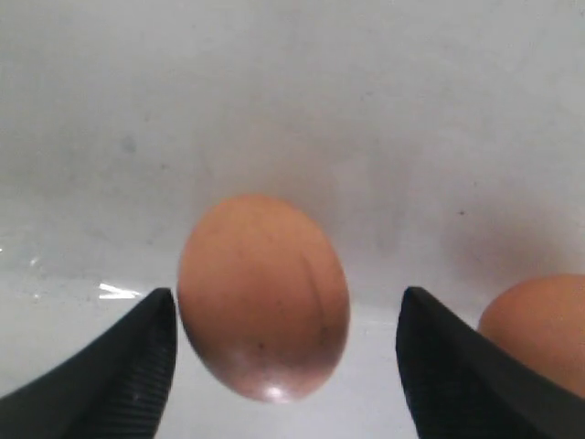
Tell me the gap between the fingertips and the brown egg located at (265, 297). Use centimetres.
2.2 cm.
